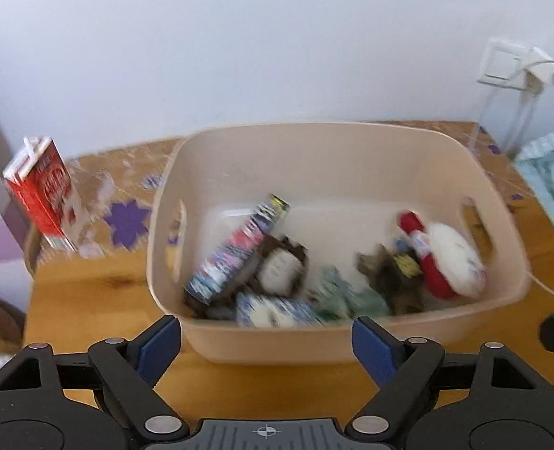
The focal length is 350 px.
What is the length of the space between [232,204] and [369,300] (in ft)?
0.606

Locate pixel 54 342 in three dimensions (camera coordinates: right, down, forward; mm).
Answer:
(-223, 115, 284)

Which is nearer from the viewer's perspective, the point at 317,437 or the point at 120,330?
the point at 317,437

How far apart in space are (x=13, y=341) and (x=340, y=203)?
51.9 centimetres

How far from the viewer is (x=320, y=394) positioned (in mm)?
272

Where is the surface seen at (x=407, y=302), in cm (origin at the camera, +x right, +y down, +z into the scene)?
(12.6, 7.4, 31.6)

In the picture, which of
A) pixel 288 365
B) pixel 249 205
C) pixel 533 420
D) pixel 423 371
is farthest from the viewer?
pixel 249 205

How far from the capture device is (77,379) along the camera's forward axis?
7.8 centimetres

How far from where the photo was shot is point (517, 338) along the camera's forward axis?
30.2 cm

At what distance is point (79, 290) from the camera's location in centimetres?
32.3

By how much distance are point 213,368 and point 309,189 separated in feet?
0.725

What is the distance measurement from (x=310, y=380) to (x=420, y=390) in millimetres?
233

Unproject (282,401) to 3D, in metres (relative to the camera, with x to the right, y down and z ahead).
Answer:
(0.005, 0.148, 0.268)

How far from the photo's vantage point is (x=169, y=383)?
0.268m

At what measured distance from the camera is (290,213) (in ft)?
1.306

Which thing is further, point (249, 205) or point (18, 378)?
point (249, 205)

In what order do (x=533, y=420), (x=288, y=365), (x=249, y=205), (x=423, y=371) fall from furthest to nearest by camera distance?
(x=249, y=205) → (x=288, y=365) → (x=423, y=371) → (x=533, y=420)

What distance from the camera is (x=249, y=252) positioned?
329 millimetres

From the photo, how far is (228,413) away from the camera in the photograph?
0.847 feet

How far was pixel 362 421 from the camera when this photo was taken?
0.197 ft

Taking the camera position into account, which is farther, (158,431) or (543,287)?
(543,287)

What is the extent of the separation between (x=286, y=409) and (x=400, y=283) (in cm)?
15.8

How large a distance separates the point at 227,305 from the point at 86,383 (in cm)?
23.2
